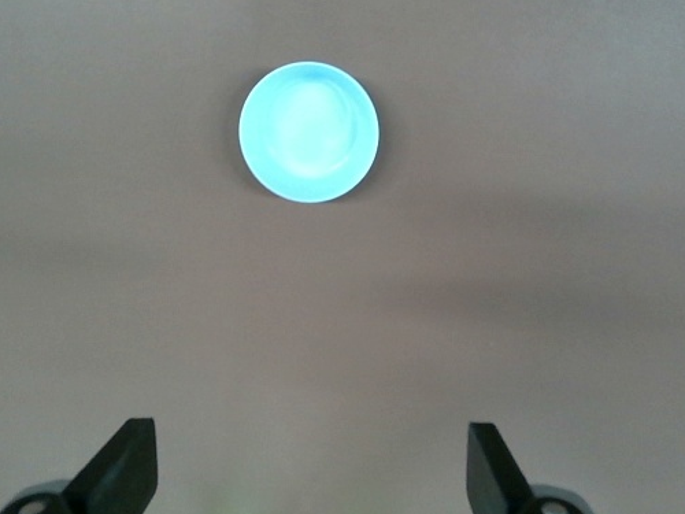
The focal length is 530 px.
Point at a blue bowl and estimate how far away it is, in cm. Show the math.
Location: (310, 121)
Opposite edges: (309, 62), (309, 202)
Span in pixels = 202 - 62 = 140 px
True span ≈ 12.6 cm
Depth = focal length · true span / span in pixels = 530 · 12.6 / 140 = 47.7 cm
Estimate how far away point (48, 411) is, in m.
0.59
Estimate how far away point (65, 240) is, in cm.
52.8
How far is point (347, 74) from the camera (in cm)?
48.5
